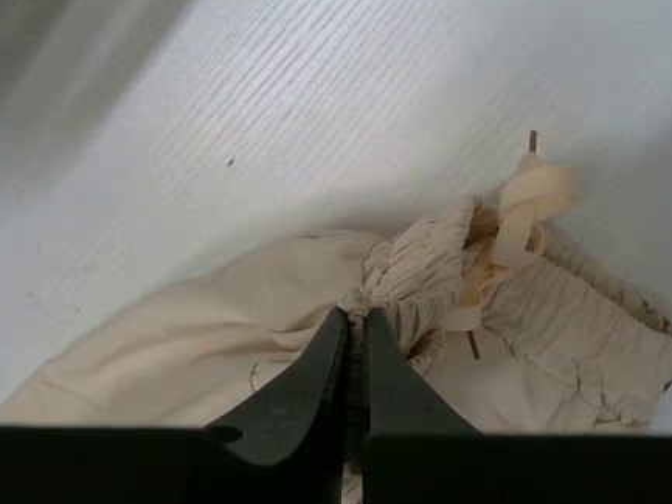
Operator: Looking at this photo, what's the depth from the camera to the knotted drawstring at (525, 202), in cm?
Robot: 24.0
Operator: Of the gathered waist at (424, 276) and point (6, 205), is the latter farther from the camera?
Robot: yep
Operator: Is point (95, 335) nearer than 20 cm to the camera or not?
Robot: nope
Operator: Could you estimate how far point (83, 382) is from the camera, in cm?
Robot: 33.8
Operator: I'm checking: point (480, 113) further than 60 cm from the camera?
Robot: nope
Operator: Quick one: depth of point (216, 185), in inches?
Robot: 11.8
